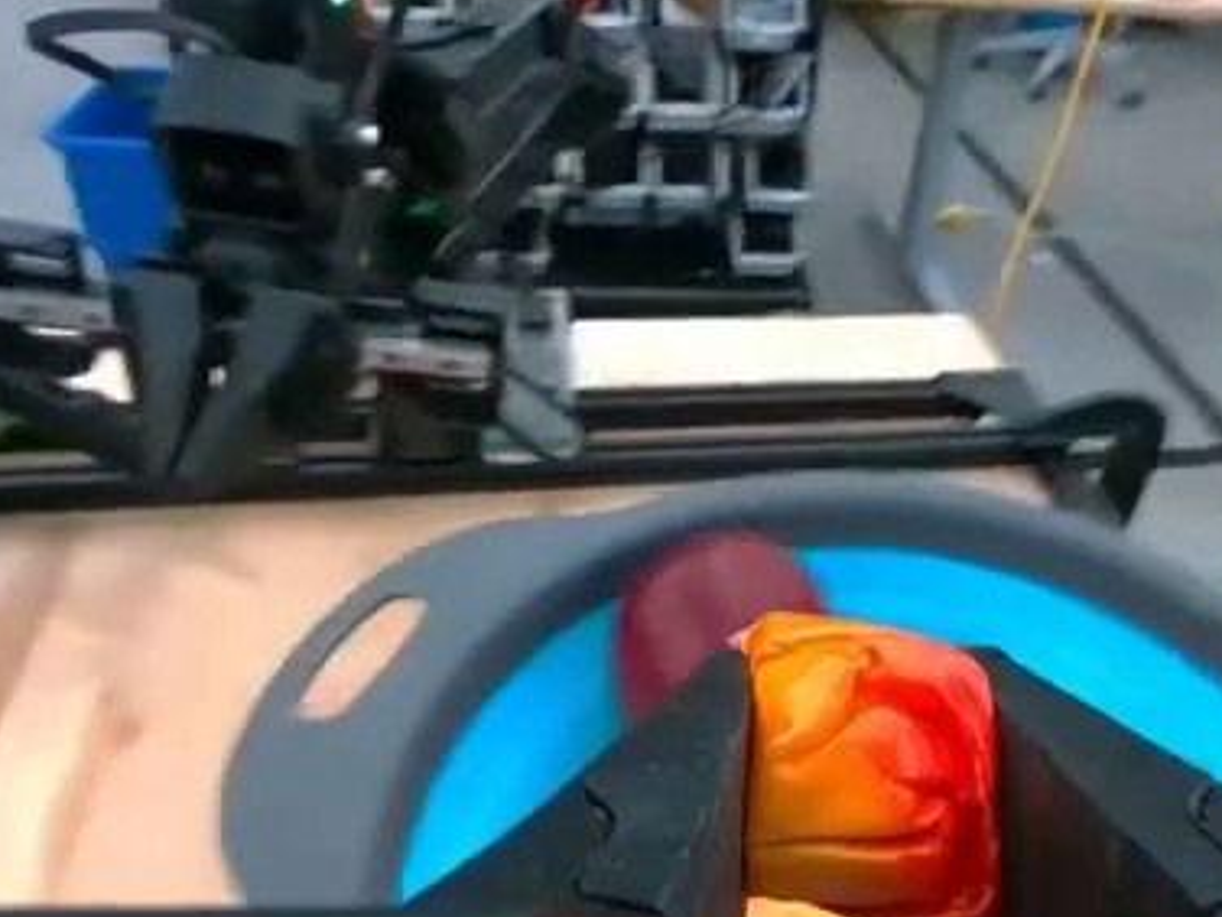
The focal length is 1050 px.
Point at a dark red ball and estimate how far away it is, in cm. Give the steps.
Pixel: (729, 577)
Opposite edges: (617, 657), (790, 553)
Size in pixels = √((790 − 617)² + (657 − 553)²) = 202 px
Real size ≈ 4.1 cm
Depth = focal length × real size ÷ size in pixels = 1050 × 4.1 ÷ 202 = 21.3 cm
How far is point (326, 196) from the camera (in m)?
0.361
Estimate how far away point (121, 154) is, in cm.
192.1
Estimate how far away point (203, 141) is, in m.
0.340
